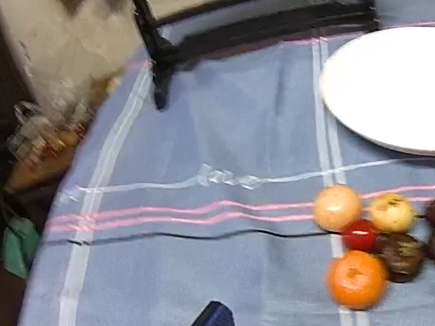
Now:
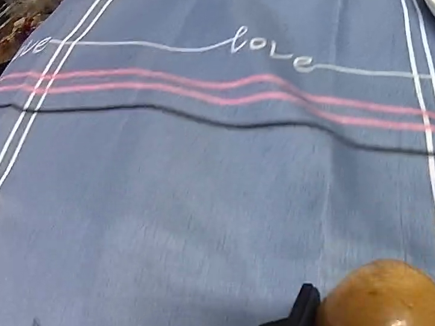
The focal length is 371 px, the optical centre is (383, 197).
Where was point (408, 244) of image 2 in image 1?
[317, 296]
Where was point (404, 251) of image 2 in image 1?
[314, 300]
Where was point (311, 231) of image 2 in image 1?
[258, 296]
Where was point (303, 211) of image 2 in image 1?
[253, 285]
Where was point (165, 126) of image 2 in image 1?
[171, 244]
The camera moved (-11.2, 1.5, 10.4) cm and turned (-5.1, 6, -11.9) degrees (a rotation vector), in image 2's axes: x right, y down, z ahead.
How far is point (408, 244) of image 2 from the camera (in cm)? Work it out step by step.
Same point in image 1: (317, 296)
Lens distortion: small
With the camera's turn undone = (317, 296) rotated by (5.1, -6, 11.9) degrees = (262, 244)
Disparity in x = 262 - 408 = -146 px
Pixels from centre = 262 - 383 = -121 px
Depth = (focal length * move right - pixels from centre * move ahead) / disparity = (371 * (-11.2) - (-121) * 10.4) / (-146) = (-4155.2 - (-1258.4)) / (-146) = -2896.8 / (-146) = 19.8 cm
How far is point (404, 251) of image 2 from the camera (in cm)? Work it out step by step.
Same point in image 1: (314, 300)
Lens distortion: too large to triangulate
Depth ≈ 18.9 cm
